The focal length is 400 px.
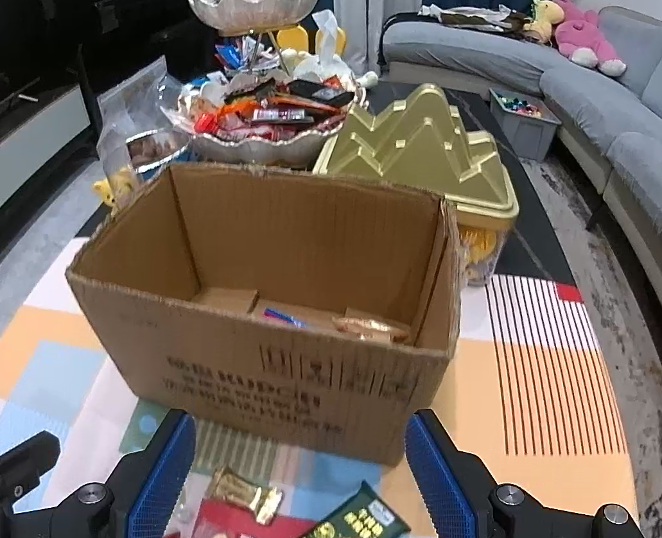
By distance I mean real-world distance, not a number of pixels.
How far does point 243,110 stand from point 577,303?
478 millimetres

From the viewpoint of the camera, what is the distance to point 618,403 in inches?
28.18

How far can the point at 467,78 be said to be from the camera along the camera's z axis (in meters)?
1.618

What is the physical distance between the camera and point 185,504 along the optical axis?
245 millimetres

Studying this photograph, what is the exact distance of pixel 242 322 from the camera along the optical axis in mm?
185

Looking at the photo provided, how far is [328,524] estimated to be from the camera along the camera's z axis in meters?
0.234

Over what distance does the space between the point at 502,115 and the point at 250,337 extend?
64.49 inches

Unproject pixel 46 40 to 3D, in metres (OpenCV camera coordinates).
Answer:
(-1.216, -1.069, 1.198)

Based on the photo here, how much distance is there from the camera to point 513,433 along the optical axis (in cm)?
29.5

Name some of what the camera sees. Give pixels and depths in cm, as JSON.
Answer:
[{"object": "gold packet", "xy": [244, 494], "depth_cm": 24.8}, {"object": "gold mountain-shaped box", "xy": [422, 148], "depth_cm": 34.8}]

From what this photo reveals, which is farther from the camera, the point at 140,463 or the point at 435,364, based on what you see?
the point at 435,364

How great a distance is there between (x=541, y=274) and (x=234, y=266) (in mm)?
358

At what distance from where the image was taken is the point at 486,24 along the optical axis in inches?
64.13

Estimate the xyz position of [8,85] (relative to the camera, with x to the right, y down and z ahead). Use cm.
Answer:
(-136.3, -85.4, 115.3)

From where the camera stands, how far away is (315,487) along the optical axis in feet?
0.866

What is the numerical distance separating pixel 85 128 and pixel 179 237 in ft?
5.090

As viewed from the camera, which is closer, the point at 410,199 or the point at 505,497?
the point at 505,497

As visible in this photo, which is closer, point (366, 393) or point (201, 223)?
point (366, 393)
